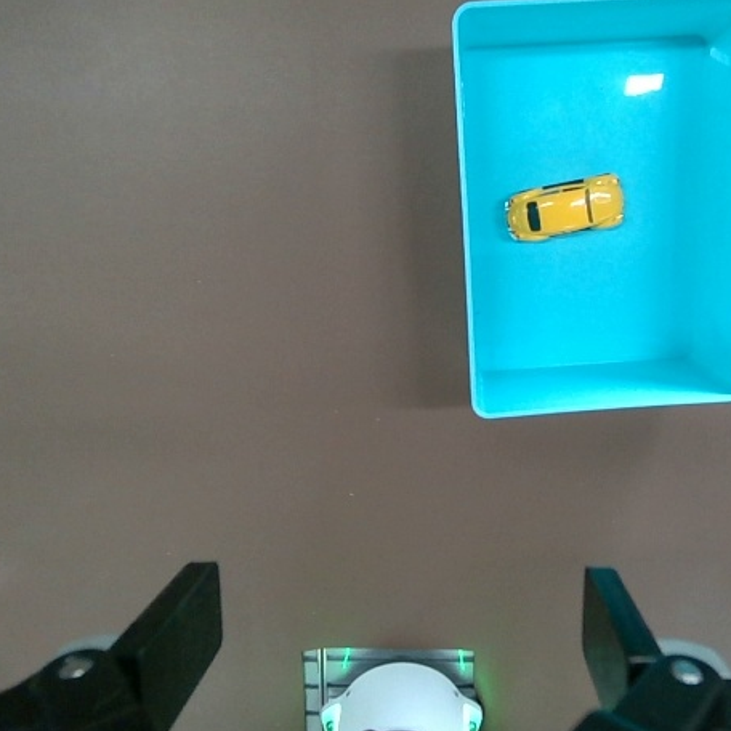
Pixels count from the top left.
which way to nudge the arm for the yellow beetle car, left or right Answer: right
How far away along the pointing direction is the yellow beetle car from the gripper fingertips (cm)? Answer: 40.4 cm
